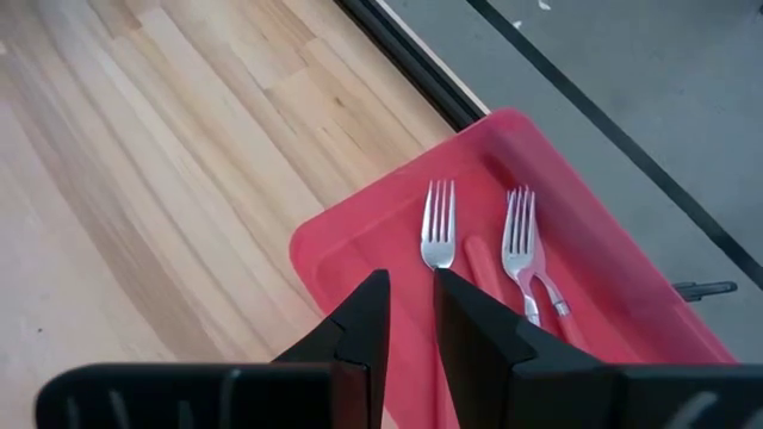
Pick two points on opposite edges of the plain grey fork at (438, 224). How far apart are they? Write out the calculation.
Real size ≈ 2.5 cm
Opposite edges: (422, 224), (454, 224)
Size in pixels = 454 - 422 = 32 px
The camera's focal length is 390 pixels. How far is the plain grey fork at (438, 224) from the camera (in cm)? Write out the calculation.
Depth = focal length * real size / size in pixels = 390 * 2.5 / 32 = 30.5 cm
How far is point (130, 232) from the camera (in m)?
0.272
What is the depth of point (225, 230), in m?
0.281
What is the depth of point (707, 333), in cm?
23.7
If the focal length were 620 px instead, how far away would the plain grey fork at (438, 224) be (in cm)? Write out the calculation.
Depth = focal length * real size / size in pixels = 620 * 2.5 / 32 = 48.4 cm
